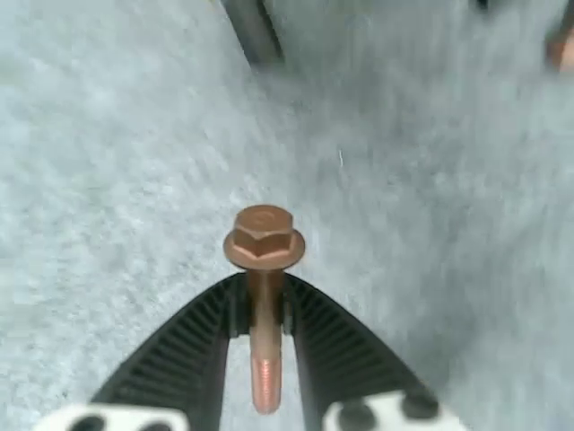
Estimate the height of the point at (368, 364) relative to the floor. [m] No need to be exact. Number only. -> 0.14
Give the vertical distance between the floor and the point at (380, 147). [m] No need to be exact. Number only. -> 0.00
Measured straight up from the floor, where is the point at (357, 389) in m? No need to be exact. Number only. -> 0.15
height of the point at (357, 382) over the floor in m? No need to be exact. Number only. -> 0.15
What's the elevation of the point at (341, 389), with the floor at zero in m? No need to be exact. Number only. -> 0.15
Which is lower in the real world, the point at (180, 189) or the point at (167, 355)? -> point at (180, 189)
